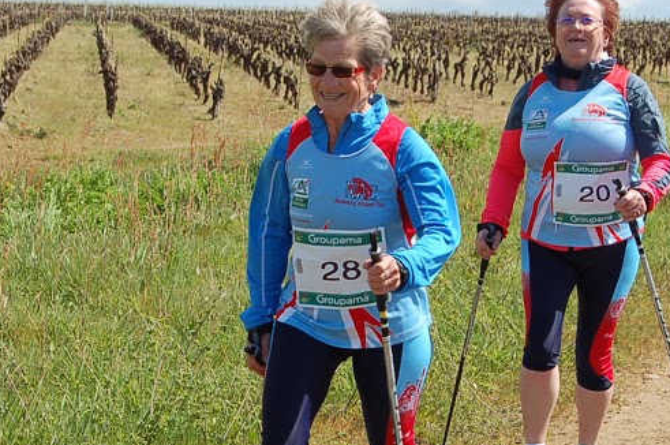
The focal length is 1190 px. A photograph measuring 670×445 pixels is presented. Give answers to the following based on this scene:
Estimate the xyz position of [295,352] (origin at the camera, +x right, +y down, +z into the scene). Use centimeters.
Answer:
(-13, 42, 387)

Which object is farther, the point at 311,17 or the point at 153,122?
the point at 153,122

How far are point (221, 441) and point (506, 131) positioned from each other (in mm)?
2060

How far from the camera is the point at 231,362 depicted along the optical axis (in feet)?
22.3

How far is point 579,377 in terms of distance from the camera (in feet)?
18.1

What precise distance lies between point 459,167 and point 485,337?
5859mm

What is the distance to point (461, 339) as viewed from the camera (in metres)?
7.76

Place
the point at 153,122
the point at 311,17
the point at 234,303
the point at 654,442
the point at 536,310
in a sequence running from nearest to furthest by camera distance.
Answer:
the point at 311,17 < the point at 536,310 < the point at 654,442 < the point at 234,303 < the point at 153,122

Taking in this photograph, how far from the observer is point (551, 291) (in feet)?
17.0

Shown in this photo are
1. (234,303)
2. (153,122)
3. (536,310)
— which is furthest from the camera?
(153,122)

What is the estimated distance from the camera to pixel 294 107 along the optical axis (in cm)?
3199

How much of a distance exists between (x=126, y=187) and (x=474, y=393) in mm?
6086

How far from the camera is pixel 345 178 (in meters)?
3.84

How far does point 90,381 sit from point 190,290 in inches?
65.4

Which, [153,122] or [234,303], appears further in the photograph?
[153,122]

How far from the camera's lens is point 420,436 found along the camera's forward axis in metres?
6.33

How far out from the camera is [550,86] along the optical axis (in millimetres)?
5240

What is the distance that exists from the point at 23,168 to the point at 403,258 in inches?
425

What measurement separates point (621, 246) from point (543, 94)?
0.74 m

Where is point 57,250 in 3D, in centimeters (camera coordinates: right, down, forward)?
(-198, 20, 848)

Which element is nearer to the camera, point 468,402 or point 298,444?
point 298,444

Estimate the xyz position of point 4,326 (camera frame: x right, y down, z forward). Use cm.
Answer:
(-195, 61, 696)

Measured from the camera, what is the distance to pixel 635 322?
8.54 m
